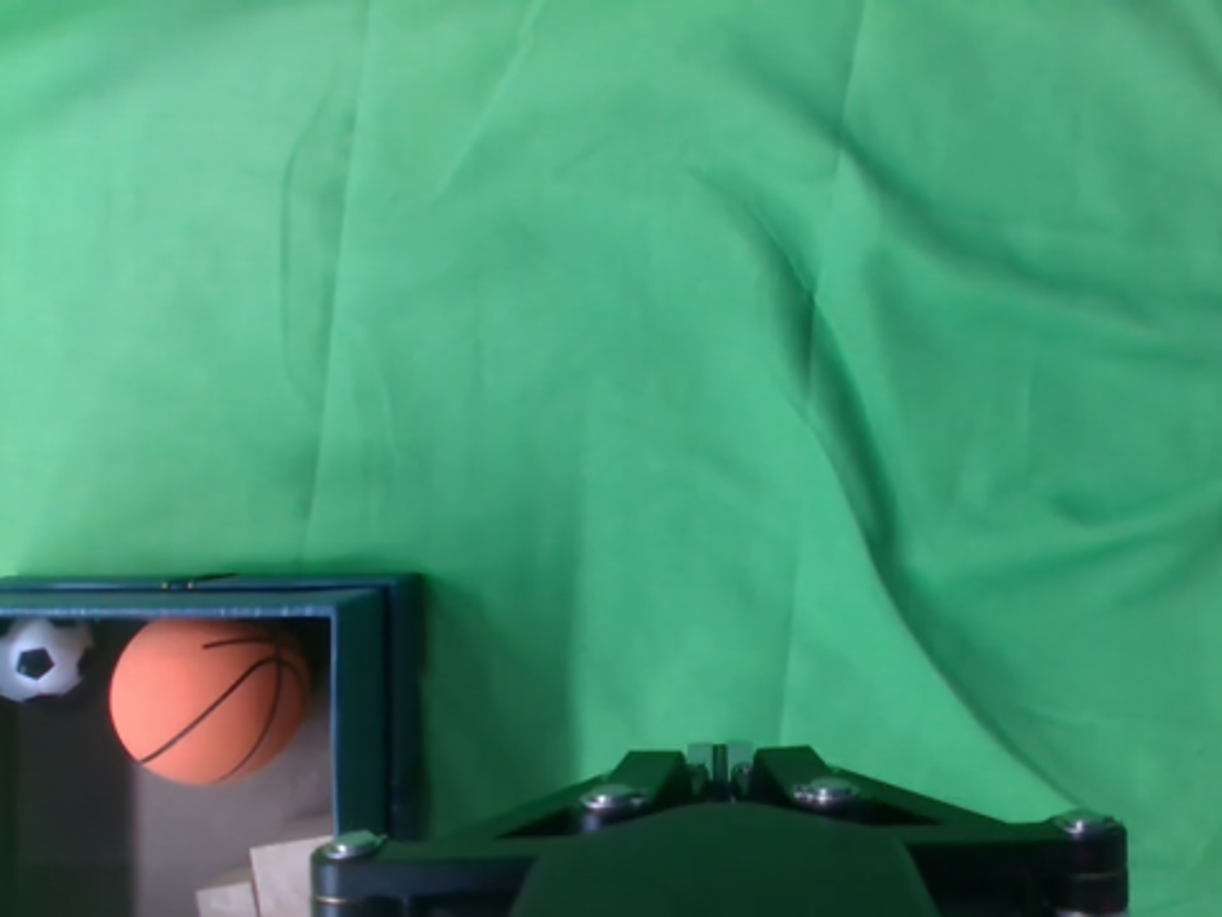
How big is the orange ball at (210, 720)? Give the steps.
Actual size ≈ 4.9 cm
Endpoints: (210, 622), (210, 783)
Apparent size = 783 - 622 = 161 px
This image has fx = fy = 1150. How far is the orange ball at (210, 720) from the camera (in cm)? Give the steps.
Distance from the camera = focal length * actual size / apparent size = 1150 * 4.9 / 161 = 35.0 cm
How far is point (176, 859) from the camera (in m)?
0.420
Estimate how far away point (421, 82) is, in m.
0.426
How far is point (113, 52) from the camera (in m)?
0.425
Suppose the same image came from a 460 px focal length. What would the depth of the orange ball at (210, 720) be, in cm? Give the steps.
Distance from the camera = focal length * actual size / apparent size = 460 * 4.9 / 161 = 14.0 cm
